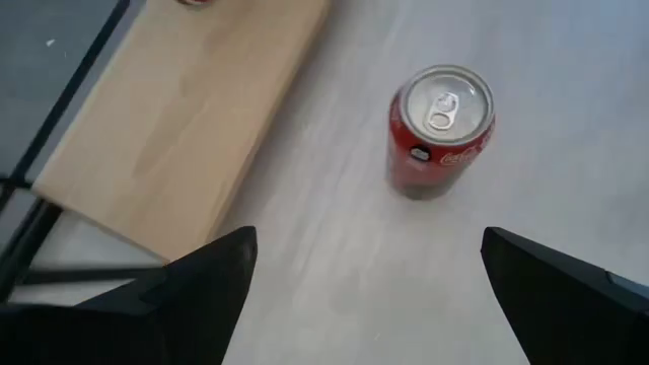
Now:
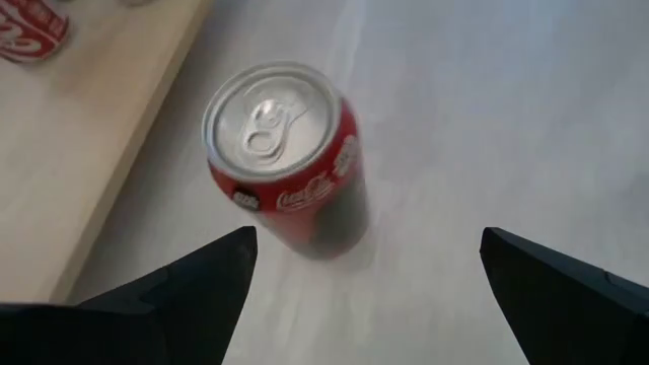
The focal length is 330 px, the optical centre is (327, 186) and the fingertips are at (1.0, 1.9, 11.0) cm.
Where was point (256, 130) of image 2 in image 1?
[438, 110]
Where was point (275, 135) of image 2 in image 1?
[450, 118]
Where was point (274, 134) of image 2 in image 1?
[450, 117]
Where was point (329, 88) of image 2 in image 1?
[488, 98]
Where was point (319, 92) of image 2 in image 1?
[482, 99]
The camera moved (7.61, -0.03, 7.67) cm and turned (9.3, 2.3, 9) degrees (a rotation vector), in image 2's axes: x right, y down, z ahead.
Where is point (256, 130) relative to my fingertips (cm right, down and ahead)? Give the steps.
Match in image 1: (438, 110)
Lens distortion: small
With the camera's turn undone = (438, 110) rotated by (-9.3, -2.3, -9) degrees = (412, 151)
Parallax in x = 412 - 256 = 156 px
Pixels from centre = 412 - 327 = 85 px
Depth = (focal length * move right - pixels from centre * move ahead) / parallax = (330 * 7.61 - 85 * 7.67) / 156 = (2511.3 - 651.95) / 156 = 1859.35 / 156 = 11.9 cm
Right of the camera = (x - centre x) * depth / focal length = (256 - 327) * 11.9 / 330 = -2.6 cm
Down from the camera = (y - centre y) * depth / focal length = (130 - 186) * 11.9 / 330 = -2.0 cm
Offset = (right, down, depth) - fingertips = (-2.6, -2.0, 11.9) - (1.0, 1.9, 11.0) = (-3.6, -3.9, 0.9) cm
Would closing now pinch that exact spot? no
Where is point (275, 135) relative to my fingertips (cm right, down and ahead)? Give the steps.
Match in image 1: (450, 118)
Lens distortion: small
With the camera's turn undone = (450, 118) rotated by (-9.3, -2.3, -9) degrees = (425, 156)
Parallax in x = 425 - 275 = 150 px
Pixels from centre = 425 - 327 = 98 px
Depth = (focal length * move right - pixels from centre * move ahead) / parallax = (330 * 7.61 - 98 * 7.67) / 150 = (2511.3 - 751.66) / 150 = 1759.64 / 150 = 11.7 cm
Right of the camera = (x - centre x) * depth / focal length = (275 - 327) * 11.7 / 330 = -1.8 cm
Down from the camera = (y - centre y) * depth / focal length = (135 - 186) * 11.7 / 330 = -1.8 cm
Offset = (right, down, depth) - fingertips = (-1.8, -1.8, 11.7) - (1.0, 1.9, 11.0) = (-2.8, -3.7, 0.7) cm
Would closing now pinch that exact spot? no
